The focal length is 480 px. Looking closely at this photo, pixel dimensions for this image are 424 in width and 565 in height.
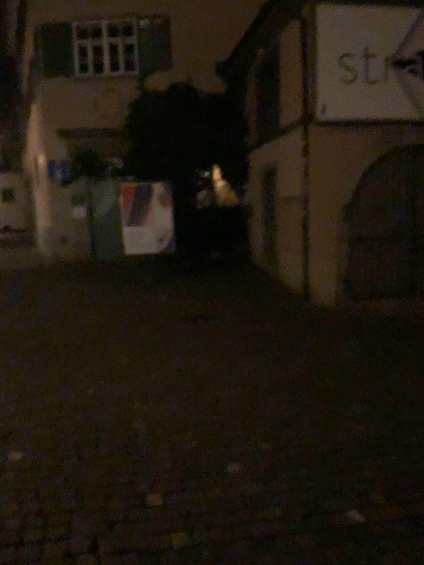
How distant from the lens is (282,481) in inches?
110

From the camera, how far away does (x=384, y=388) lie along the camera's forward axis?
14.1 feet

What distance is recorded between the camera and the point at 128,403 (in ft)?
12.4

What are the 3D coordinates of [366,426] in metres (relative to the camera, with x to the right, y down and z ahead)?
(1.15, 1.11, 3.55)

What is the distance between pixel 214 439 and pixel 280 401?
0.87 m

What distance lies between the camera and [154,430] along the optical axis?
3355 millimetres

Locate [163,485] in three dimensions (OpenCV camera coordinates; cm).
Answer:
(-27, 118, 270)

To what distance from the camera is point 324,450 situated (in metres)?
3.17

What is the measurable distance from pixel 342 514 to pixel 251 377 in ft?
6.65

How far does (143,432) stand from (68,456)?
1.81 feet

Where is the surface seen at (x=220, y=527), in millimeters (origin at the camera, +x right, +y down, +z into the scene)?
(48, 1240, 2365)

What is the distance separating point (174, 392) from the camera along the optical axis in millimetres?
4043

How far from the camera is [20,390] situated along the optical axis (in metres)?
3.96

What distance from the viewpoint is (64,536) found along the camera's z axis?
2.23m

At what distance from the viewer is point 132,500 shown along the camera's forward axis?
254 cm
